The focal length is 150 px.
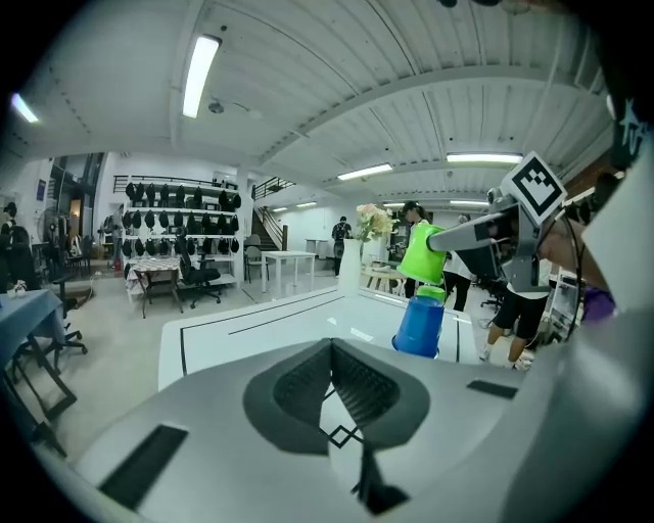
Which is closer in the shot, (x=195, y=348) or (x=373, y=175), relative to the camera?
(x=195, y=348)

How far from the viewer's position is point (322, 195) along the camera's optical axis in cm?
496.0

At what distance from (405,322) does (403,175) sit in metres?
4.387

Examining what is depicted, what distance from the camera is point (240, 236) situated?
9.514 feet

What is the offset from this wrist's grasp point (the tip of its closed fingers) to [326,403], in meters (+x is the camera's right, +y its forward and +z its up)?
(-0.009, 0.064, -0.148)

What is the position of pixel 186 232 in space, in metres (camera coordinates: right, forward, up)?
(-2.216, 1.904, 0.483)

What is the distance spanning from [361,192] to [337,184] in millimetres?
1072

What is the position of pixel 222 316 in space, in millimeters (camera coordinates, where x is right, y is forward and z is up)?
(-296, 373, -151)

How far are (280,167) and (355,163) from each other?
73.32 inches

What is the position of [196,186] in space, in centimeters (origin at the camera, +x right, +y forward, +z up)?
(-214.2, 192.4, 126.1)

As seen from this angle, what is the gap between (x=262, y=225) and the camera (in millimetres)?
5188

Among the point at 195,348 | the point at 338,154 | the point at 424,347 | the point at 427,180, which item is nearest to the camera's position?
the point at 424,347

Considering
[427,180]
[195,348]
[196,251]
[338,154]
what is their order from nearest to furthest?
[195,348]
[196,251]
[338,154]
[427,180]

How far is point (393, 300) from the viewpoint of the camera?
0.606 metres

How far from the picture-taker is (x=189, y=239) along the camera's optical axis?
201.6 centimetres

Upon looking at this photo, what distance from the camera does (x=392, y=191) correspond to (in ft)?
15.360

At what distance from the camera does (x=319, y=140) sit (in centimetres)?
240.6

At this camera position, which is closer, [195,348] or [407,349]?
[407,349]

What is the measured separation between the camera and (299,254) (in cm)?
262.4

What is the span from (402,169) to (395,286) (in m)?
2.612

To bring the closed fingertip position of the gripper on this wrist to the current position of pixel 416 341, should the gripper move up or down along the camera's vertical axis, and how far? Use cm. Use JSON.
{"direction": "down", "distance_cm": 5.0}

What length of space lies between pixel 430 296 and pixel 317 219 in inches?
202.53

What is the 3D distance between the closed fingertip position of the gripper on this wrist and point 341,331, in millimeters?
291

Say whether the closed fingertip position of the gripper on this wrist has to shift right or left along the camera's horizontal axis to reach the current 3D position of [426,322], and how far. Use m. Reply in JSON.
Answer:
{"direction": "right", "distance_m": 0.118}

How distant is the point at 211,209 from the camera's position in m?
2.321

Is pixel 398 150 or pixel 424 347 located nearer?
pixel 424 347

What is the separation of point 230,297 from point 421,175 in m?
4.954
